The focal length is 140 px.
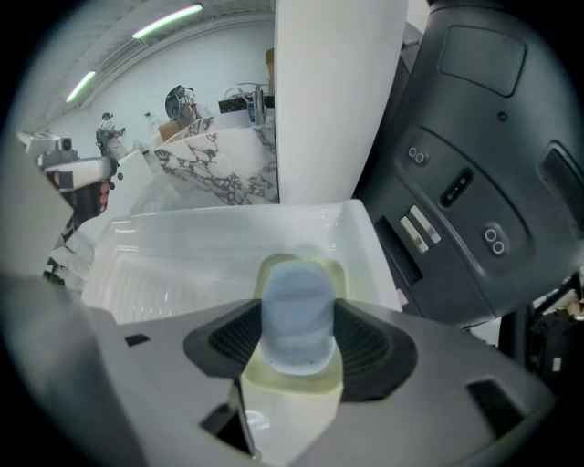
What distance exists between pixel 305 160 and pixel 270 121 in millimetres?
265

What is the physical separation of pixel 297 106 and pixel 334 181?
227mm

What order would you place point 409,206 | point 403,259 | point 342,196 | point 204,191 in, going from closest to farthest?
point 409,206 → point 403,259 → point 342,196 → point 204,191

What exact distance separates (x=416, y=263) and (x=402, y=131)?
328 millimetres

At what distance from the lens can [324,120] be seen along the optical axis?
0.242m

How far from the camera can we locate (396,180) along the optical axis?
30.0 centimetres

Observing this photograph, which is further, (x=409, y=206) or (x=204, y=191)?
(x=204, y=191)

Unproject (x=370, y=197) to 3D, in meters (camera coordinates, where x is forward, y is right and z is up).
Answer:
(0.409, 0.240, 0.109)

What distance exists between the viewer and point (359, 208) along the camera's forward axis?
168 millimetres

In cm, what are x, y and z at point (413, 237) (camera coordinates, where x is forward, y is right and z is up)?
(27.8, 28.8, -1.6)

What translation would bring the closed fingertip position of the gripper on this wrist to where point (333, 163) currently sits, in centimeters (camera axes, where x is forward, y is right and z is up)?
(22.8, 10.3, 23.0)

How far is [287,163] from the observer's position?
319 mm

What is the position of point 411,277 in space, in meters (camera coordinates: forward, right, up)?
(0.294, 0.305, -0.125)

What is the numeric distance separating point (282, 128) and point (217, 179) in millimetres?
373

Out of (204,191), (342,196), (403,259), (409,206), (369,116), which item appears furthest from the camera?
(204,191)

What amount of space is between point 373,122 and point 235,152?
426 millimetres

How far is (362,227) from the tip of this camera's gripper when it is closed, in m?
0.112

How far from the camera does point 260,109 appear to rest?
1.514ft

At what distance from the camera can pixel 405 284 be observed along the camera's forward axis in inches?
11.94

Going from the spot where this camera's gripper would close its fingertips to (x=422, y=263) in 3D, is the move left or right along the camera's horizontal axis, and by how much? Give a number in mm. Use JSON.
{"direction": "right", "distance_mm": 312}

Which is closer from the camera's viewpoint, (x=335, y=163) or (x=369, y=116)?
(x=369, y=116)

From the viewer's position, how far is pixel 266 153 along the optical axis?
1.442 feet

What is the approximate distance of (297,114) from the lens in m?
0.226

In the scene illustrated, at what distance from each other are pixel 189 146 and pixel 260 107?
1.089 feet

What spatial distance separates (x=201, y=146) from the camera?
1.202ft

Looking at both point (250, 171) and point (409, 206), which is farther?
point (250, 171)
